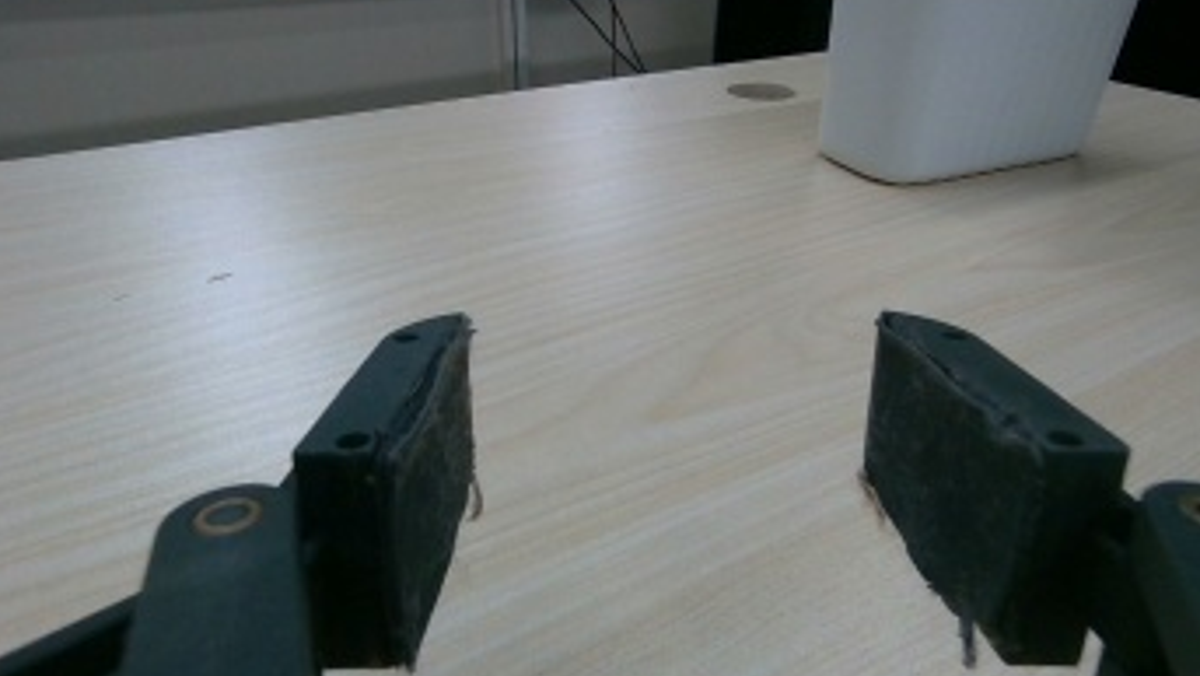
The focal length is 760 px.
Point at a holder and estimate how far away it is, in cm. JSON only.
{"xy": [977, 40], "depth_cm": 33.1}
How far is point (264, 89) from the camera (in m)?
1.475
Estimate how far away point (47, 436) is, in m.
0.199
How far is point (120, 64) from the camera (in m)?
1.346
